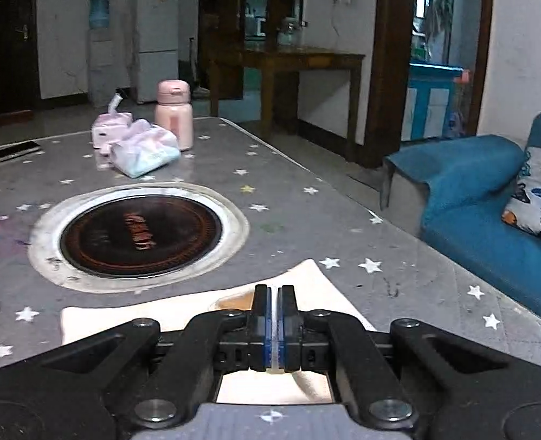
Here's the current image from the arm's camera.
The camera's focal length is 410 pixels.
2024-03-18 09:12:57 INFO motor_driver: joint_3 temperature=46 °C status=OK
**So how far away from us is the spot at pixel (281, 344) in this picture?**
0.1 meters.

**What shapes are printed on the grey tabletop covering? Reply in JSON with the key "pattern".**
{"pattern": "stars"}

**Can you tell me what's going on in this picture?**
A black gripper is held over a pale cloth on a grey table with a round dark panel and a pink bottle, in a room with a blue sofa and a wooden table behind.

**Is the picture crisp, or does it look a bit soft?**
It looks a bit soft, with fine details smeared, especially in the background.

**I'm wondering how far the spot at pixel (225, 187) is from the point at pixel (8, 153).**
0.6 meters.

**Camera-to-spot at pixel (8, 122) range?**
3.7 meters.

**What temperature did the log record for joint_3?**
The log recorded 46 °C for joint_3.

